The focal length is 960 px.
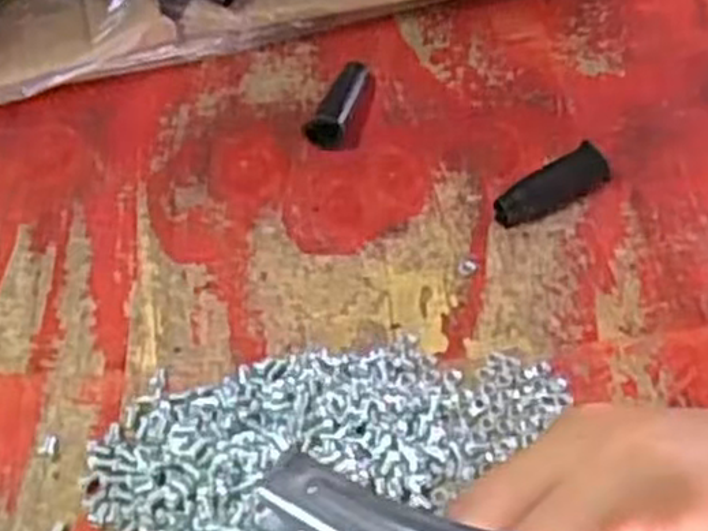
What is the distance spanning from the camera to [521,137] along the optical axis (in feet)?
1.762

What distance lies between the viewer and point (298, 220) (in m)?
0.512

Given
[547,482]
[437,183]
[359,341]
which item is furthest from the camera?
[437,183]

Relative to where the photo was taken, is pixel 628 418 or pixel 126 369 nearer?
pixel 628 418

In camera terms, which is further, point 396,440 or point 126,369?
point 126,369

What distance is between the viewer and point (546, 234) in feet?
1.629

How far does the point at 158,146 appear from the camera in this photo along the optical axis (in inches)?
21.85

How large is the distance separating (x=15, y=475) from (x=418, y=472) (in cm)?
17.7

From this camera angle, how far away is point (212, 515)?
0.409 metres

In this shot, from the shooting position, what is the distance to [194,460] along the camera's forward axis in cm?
42.4

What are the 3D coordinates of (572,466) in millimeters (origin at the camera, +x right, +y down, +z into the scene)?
(58, 53, 260)

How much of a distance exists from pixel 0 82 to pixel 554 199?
328 millimetres

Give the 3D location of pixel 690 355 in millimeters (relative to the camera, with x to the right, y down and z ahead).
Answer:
(156, 41, 447)

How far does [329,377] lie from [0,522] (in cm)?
15.2

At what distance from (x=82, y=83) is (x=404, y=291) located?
24.6cm

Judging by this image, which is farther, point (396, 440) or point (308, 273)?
point (308, 273)

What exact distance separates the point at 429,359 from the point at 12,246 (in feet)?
0.758

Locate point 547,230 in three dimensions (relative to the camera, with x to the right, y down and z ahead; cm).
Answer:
(10.1, -1.9, 49.7)

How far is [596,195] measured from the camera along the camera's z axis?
0.505 metres

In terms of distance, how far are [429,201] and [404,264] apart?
4.2 cm

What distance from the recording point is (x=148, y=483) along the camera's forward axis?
0.424 metres

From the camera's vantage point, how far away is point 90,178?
0.546 m

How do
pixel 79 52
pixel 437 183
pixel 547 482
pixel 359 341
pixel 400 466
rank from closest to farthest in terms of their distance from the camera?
pixel 547 482 < pixel 400 466 < pixel 359 341 < pixel 437 183 < pixel 79 52
